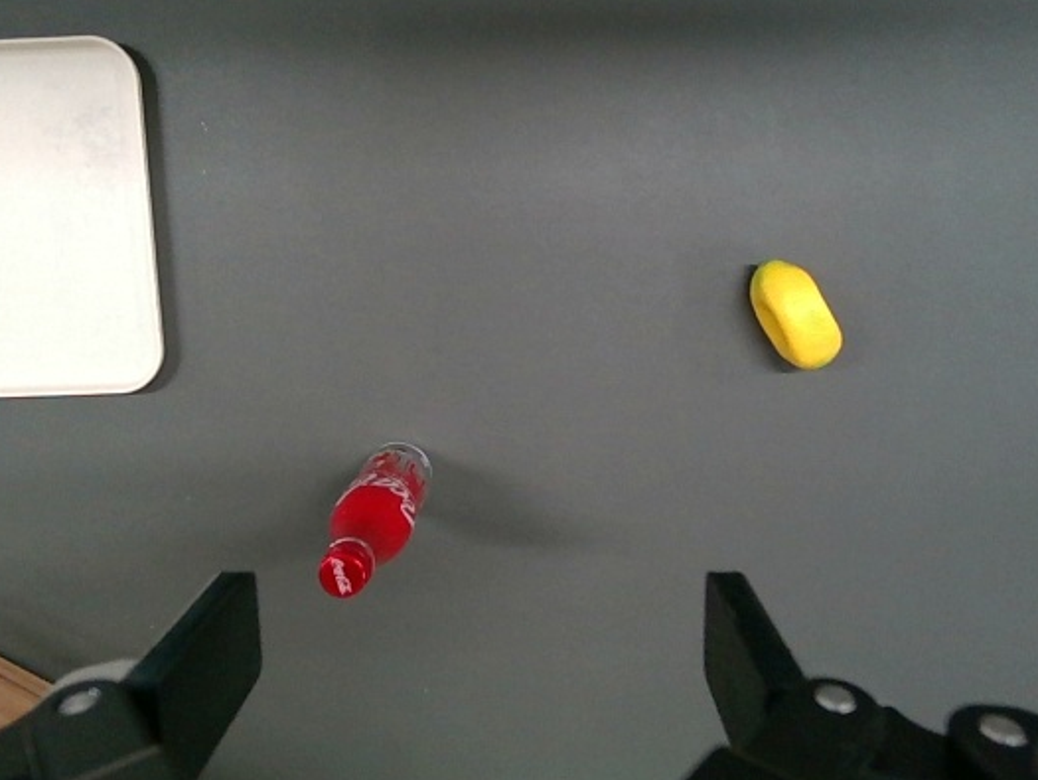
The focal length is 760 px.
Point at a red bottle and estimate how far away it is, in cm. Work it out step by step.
Location: (373, 518)
Edges: (336, 507), (409, 534)
Size in pixels = sqrt((409 - 336)^2 + (534 - 507)^2) = 78 px
Real size ≈ 4.9 cm
Depth = focal length * real size / size in pixels = 760 * 4.9 / 78 = 47.7 cm
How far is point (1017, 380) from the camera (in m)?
0.599
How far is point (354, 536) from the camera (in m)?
0.444
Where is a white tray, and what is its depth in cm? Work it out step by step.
Location: (18, 245)
Edges: (10, 42), (22, 395)
Size in pixels = sqrt((22 - 10)^2 + (395 - 42)^2) = 353 px
Real size ≈ 27.1 cm
Depth = focal length * real size / size in pixels = 760 * 27.1 / 353 = 58.3 cm
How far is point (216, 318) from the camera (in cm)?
59.2
